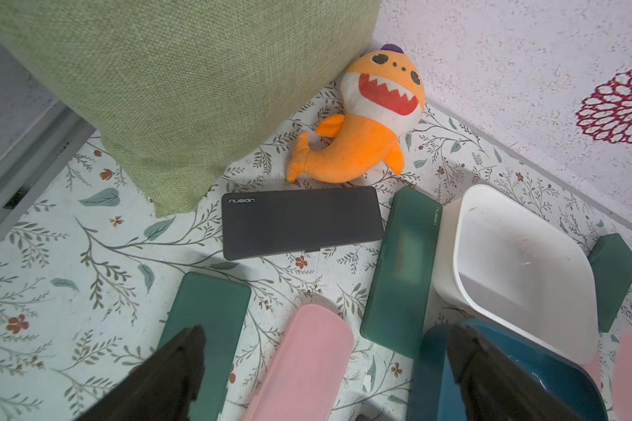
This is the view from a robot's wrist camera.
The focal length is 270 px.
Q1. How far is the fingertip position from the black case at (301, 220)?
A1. about 8.9 inches

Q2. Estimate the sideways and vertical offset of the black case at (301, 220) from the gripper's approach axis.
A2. left: 1.6 inches and down: 3.4 inches

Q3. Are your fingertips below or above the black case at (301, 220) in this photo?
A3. below

